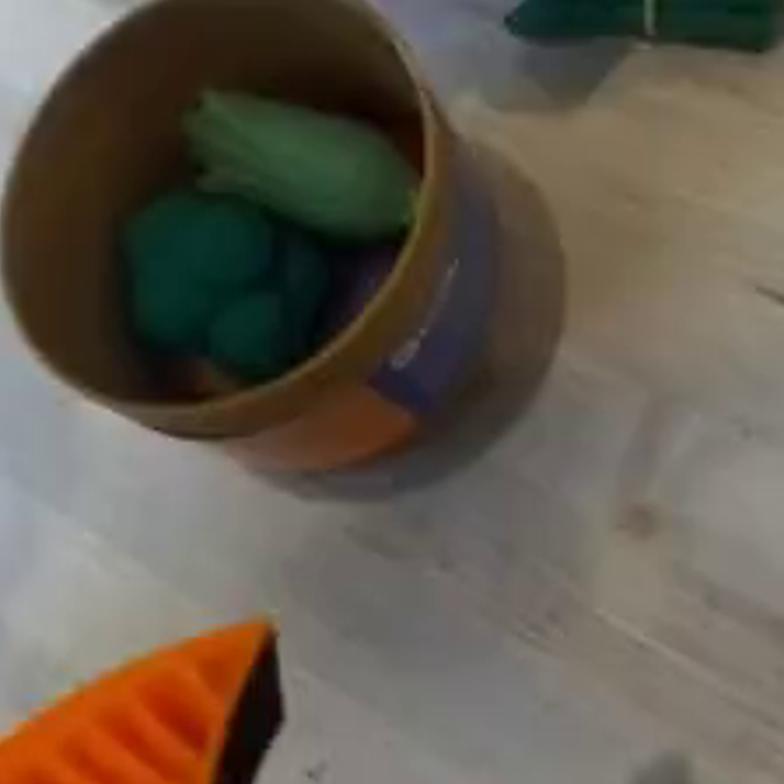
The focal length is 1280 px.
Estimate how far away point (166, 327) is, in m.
0.411
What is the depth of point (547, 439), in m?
0.421
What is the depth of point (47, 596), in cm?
46.4
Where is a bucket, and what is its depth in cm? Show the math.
Pixel: (250, 33)
Opposite edges: (28, 133), (491, 292)
Span in pixels = √((491 − 28)² + (292 − 133)²) = 490 px
Physical span ≈ 14.8 cm
Depth = focal length × physical span / span in pixels = 1280 × 14.8 / 490 = 38.7 cm
